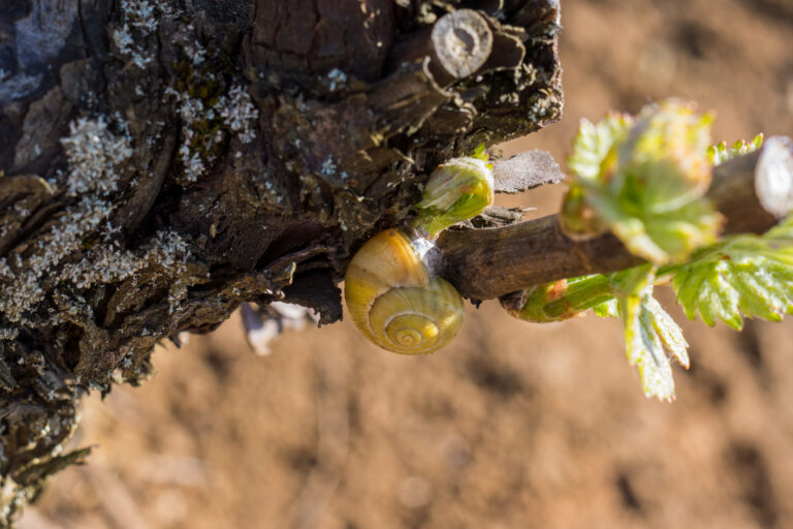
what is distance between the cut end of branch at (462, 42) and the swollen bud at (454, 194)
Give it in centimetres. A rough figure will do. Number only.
3
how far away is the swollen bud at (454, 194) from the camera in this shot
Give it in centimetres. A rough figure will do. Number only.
16
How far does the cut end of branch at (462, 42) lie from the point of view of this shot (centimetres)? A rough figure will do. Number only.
15
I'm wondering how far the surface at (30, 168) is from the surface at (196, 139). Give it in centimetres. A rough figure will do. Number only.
3
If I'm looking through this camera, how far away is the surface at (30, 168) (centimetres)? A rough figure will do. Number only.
15
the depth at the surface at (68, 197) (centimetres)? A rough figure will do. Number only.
15
